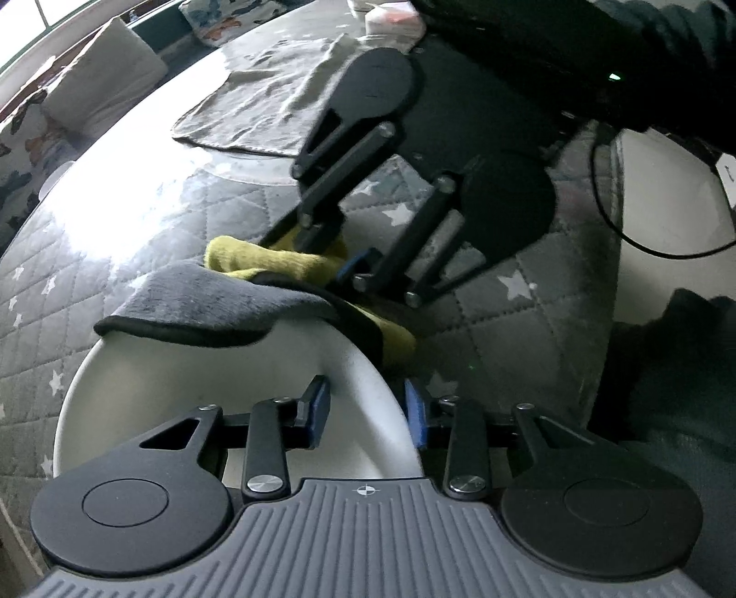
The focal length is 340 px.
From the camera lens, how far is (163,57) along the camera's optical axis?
124.6 cm

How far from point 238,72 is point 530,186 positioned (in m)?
0.456

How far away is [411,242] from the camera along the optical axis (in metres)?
0.149

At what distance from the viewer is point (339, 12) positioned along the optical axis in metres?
0.535

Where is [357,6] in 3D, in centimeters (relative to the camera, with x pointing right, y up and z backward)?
(-1.7, 49.8, -42.1)

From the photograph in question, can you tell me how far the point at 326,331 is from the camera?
0.472 feet

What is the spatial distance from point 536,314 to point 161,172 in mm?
374

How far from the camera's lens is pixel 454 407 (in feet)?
0.318

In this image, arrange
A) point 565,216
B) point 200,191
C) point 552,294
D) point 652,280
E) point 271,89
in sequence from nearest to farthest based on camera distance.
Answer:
point 552,294 < point 565,216 < point 200,191 < point 271,89 < point 652,280

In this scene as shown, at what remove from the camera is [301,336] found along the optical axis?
14.9 cm

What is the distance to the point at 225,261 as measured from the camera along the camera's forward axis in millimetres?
192

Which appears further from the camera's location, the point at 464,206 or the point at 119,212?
the point at 119,212

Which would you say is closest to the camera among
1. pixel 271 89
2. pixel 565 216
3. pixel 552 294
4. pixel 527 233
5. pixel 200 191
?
pixel 527 233

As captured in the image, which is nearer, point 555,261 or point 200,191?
point 555,261

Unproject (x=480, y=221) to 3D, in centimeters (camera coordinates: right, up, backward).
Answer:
(4.5, 3.2, -13.0)

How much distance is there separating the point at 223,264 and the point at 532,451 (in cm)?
18.6

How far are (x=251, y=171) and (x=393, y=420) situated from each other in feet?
0.840

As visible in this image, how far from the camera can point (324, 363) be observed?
0.461 feet

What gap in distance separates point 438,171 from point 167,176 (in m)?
0.298

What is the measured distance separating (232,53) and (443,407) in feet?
2.154

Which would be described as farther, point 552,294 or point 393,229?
point 393,229

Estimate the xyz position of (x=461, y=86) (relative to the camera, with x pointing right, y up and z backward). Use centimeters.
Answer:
(3.9, 9.0, -11.9)

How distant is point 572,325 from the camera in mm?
195
